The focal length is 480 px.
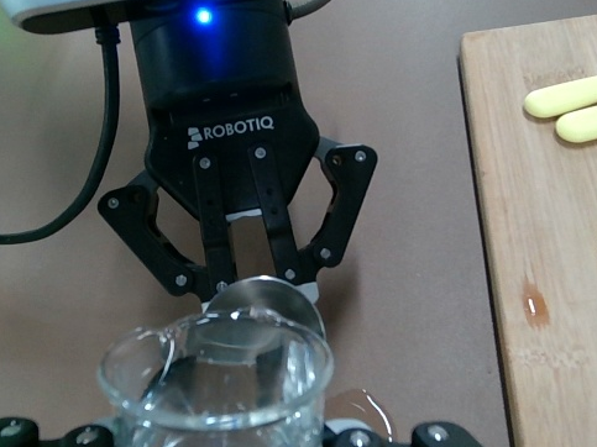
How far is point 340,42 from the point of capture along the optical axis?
409 mm

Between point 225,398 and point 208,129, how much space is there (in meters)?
0.11

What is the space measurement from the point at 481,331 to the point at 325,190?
5.29 inches

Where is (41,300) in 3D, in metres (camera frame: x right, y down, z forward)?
(-0.190, 0.057, 0.341)

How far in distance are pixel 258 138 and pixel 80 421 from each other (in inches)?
8.60

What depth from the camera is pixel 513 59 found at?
335mm

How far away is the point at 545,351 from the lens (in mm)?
240

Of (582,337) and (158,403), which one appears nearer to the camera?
(158,403)

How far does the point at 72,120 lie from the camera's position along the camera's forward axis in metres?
0.44

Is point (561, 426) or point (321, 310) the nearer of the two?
point (561, 426)

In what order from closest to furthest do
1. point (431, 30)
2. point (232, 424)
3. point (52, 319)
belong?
point (232, 424)
point (52, 319)
point (431, 30)

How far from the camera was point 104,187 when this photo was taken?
38.6cm

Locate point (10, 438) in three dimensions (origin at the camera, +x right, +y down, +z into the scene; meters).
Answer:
(-0.060, 0.045, 0.096)

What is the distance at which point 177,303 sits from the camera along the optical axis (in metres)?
0.32

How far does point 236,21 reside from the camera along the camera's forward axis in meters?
0.18

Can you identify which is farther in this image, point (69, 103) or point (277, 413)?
point (69, 103)

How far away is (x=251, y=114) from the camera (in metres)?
0.19

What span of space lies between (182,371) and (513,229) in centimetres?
20.8

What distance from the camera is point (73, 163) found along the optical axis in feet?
1.34

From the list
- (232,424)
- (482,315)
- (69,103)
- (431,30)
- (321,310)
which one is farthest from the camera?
(69,103)

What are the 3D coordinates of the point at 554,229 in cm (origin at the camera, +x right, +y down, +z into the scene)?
(14.0, 0.3, 27.0)

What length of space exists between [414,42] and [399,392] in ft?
0.89

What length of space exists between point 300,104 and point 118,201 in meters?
0.09
